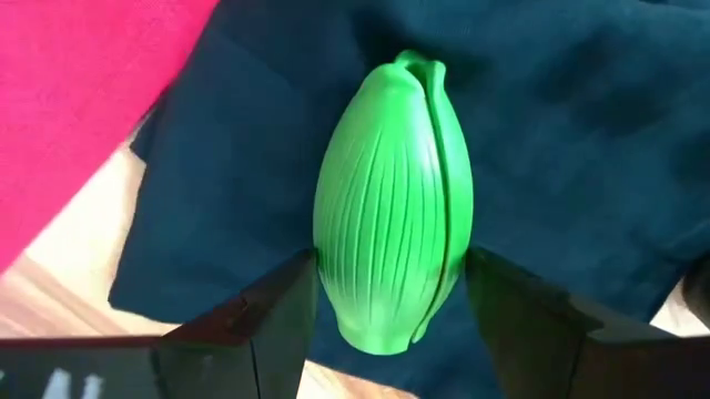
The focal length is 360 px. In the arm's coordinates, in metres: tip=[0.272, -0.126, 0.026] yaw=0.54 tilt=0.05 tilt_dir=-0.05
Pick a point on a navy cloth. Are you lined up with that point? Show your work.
Navy cloth: at (625, 147)
Going straight down, the gripper lands at: (396, 260)
Offset right in the image: about 0.080 m
Offset up in the image: about 0.029 m
Image right, in the arm's axes = (cos(yaw), sin(yaw)) = (cos(0.54), sin(0.54)) = (0.858, 0.514)
Image up, in the arm's axes = (-sin(yaw), cos(yaw)) = (-0.514, 0.858)
Move = offset right * image right + offset up * image up = 0.080 * (0.858, 0.514) + 0.029 * (-0.514, 0.858) = (0.054, 0.066) m
Target = tip + move = (0.272, -0.126) + (0.054, 0.066) = (0.326, -0.060) m
Length of the move = sqrt(0.054^2 + 0.066^2) = 0.085 m
Lined up (within 0.02 m)? 0.085 >= 0.02, so no
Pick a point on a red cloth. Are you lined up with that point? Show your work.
Red cloth: at (94, 51)
Going straight down, the gripper lands at: (396, 260)
Offset right in the image: about -0.091 m
Offset up in the image: about 0.059 m
Image right, in the arm's axes = (cos(yaw), sin(yaw)) = (cos(0.54), sin(0.54)) = (0.858, 0.514)
Image up, in the arm's axes = (-sin(yaw), cos(yaw)) = (-0.514, 0.858)
Move = offset right * image right + offset up * image up = -0.091 * (0.858, 0.514) + 0.059 * (-0.514, 0.858) = (-0.108, 0.004) m
Target = tip + move = (0.272, -0.126) + (-0.108, 0.004) = (0.164, -0.122) m
Length of the move = sqrt((-0.108)^2 + 0.004^2) = 0.108 m
Lined up (within 0.02 m)? 0.108 >= 0.02, so no
